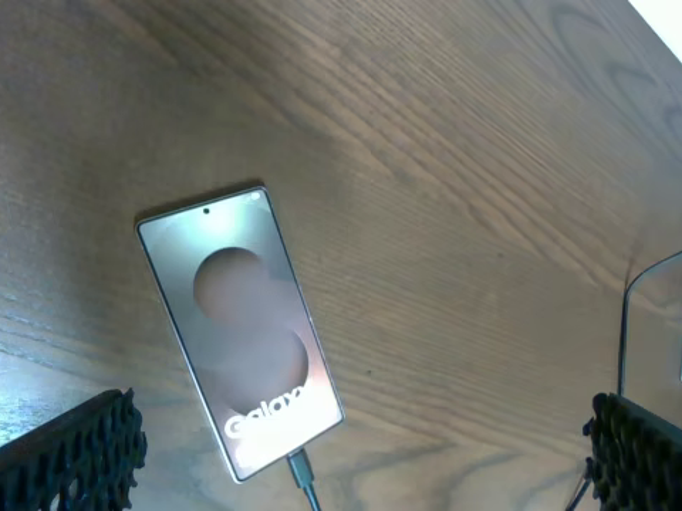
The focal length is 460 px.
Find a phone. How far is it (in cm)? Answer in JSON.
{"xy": [215, 249], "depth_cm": 26.7}
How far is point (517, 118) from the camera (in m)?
0.431
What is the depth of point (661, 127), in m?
0.584
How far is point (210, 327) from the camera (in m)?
0.269
